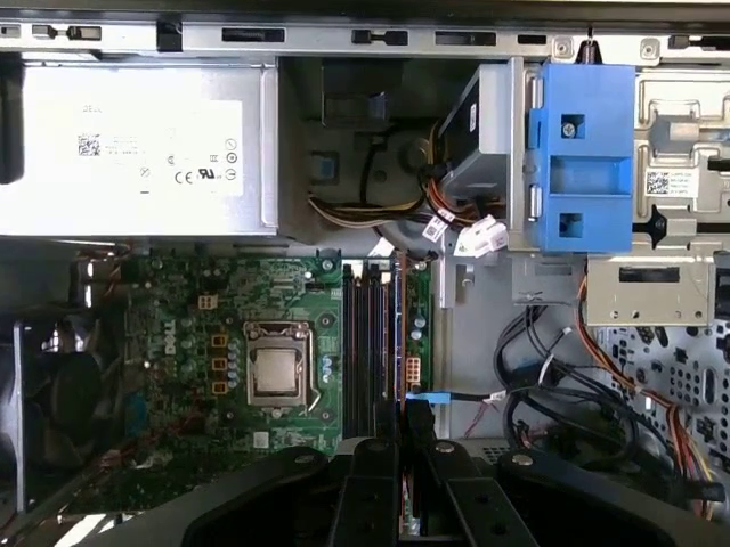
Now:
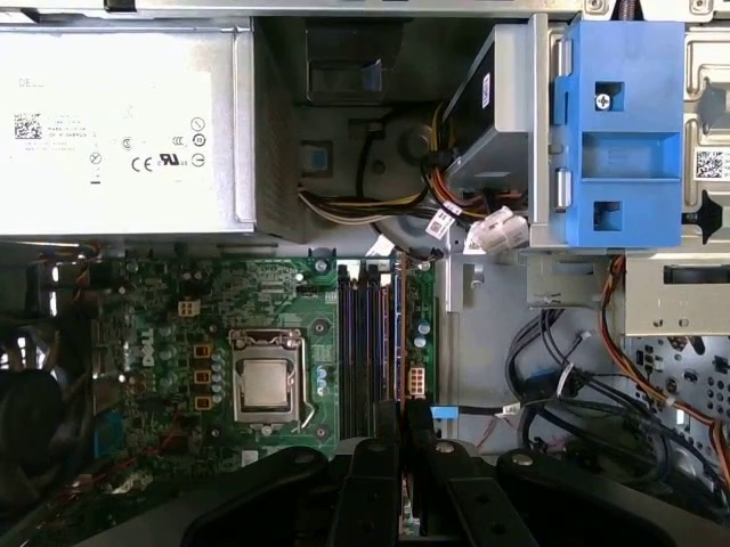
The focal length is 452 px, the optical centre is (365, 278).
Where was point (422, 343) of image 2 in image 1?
[418, 336]
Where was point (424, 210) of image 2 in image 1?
[421, 215]
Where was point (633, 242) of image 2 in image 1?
[592, 247]
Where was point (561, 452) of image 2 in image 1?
[543, 436]
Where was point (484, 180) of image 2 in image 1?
[475, 190]
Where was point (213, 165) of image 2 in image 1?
[243, 179]
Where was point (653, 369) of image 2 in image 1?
[626, 361]
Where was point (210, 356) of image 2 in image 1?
[226, 345]
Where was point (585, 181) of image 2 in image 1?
[553, 196]
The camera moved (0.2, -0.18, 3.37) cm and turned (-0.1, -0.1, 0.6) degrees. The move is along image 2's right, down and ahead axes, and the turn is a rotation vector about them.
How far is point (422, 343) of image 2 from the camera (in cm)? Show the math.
Same point in image 1: (418, 336)
Lens distortion: small
Corrected for the turn = (418, 336) rotated by (0.1, 0.1, -0.6) degrees = (419, 335)
Shift in y = 335 - 343 = -8 px, too small to triangulate
Depth: about 31.3 cm
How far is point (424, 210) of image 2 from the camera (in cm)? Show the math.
Same point in image 1: (421, 215)
Lens distortion: small
Corrected for the turn = (421, 215) rotated by (0.1, 0.1, -0.6) degrees = (421, 214)
Shift in y = 214 - 210 = 4 px, too small to triangulate
Depth: about 31.2 cm
